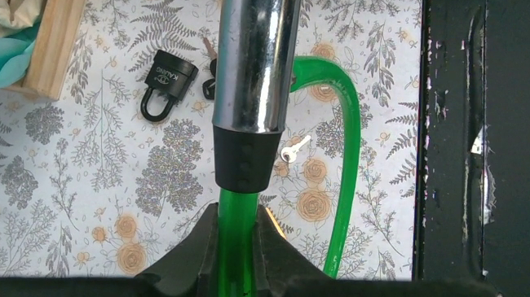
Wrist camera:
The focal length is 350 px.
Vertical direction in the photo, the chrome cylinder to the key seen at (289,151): down.
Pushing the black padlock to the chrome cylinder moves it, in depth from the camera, closer
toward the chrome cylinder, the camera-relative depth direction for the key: closer
